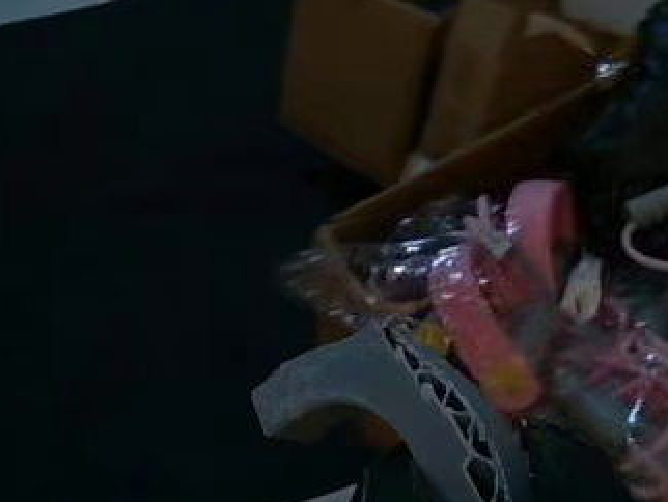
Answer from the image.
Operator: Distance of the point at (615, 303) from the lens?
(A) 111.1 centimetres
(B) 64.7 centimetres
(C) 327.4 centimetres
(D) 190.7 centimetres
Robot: B
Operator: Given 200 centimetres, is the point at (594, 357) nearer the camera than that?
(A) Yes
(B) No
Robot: A
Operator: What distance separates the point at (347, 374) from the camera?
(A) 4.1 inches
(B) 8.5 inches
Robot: A
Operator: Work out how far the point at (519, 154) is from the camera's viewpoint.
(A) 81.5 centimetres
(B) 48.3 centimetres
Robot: A
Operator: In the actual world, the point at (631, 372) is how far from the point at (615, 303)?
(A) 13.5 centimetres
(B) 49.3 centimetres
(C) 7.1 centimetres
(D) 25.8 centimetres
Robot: C
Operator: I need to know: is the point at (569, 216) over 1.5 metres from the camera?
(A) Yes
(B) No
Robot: B
